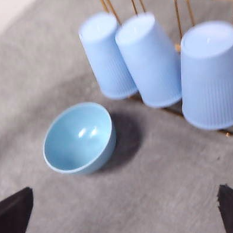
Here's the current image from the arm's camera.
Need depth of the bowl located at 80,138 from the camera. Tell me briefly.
Somewhere near 45.5 centimetres.
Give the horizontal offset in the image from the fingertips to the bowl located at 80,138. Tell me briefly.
Looks like 7.8 centimetres left.
